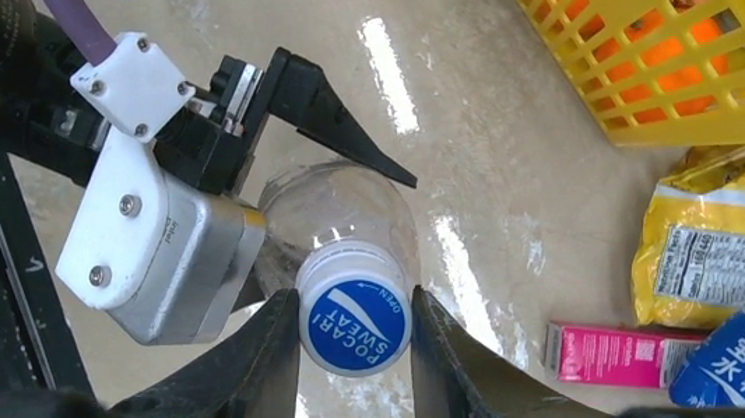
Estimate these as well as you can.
Question: Give the depth of the pink packet seen at 590,355 relative to the camera. (Unit: mm)
Answer: ~361 mm

Question: Give the depth of the yellow packet seen at 717,250 relative to the camera. (Unit: mm)
Answer: ~353 mm

Question: Give the depth of the dark blue label seen at 357,320 relative to the camera. (Unit: mm)
Answer: ~138 mm

Question: Where does the yellow packet seen at 717,250 sit laterally compared with the fingertips? (Unit: mm)
Answer: Right: 233 mm

Question: How far to the side of the end effector does the pink packet seen at 590,355 lie? (Unit: mm)
Answer: Right: 153 mm

